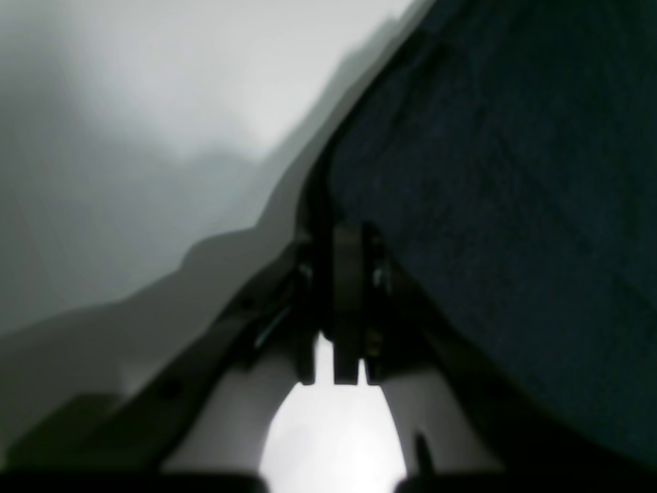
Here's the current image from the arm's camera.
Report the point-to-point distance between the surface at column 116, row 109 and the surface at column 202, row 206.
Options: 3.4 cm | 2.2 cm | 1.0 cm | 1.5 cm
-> 3.4 cm
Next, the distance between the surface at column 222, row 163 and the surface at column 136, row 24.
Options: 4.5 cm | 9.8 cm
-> 4.5 cm
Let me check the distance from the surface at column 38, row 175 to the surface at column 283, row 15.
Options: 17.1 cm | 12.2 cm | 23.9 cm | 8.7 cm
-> 8.7 cm
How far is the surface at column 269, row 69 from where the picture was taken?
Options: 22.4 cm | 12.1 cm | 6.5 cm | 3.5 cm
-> 12.1 cm
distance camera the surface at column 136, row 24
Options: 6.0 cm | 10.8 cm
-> 10.8 cm
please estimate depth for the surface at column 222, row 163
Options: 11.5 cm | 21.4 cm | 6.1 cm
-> 11.5 cm
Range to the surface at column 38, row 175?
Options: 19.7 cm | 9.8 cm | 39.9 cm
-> 9.8 cm
